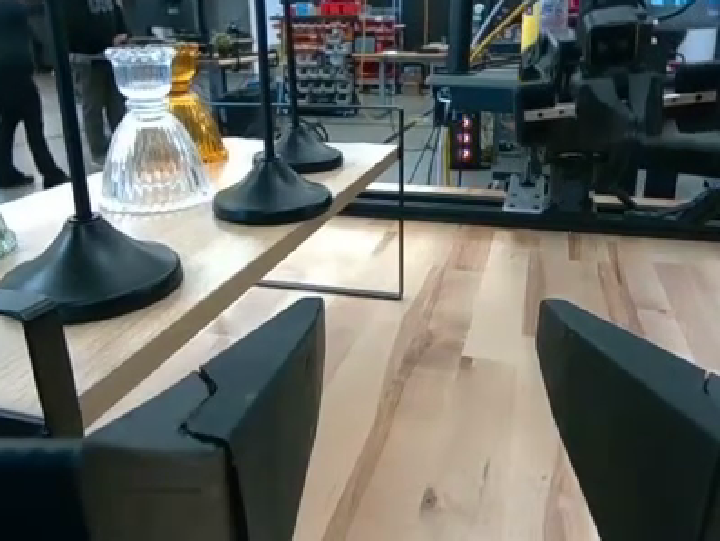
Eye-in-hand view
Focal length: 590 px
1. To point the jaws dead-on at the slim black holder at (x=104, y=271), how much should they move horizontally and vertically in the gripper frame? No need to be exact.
left: 13 cm / down: 5 cm
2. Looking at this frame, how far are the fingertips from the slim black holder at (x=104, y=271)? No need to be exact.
~18 cm
